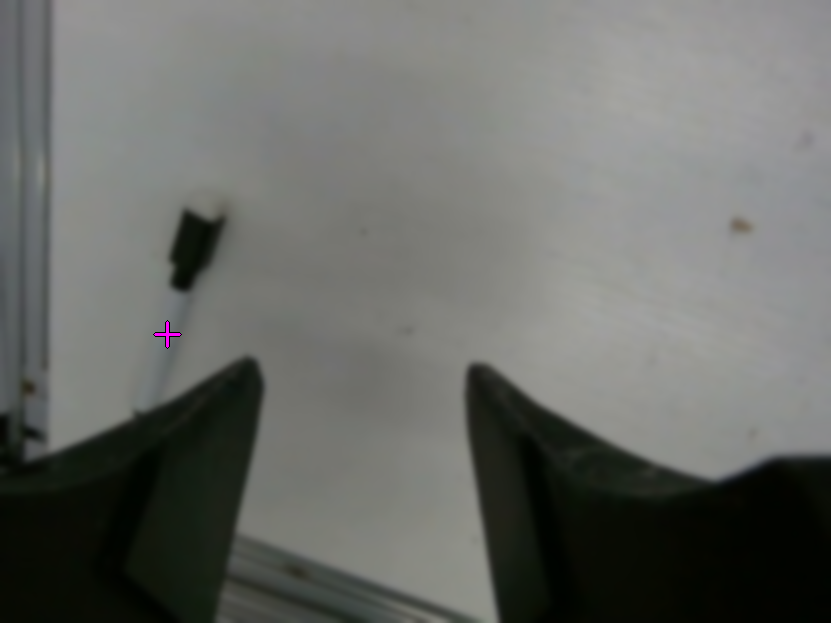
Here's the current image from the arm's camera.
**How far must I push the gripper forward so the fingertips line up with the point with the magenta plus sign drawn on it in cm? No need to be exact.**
~6 cm

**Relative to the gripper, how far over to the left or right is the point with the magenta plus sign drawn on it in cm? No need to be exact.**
left: 9 cm

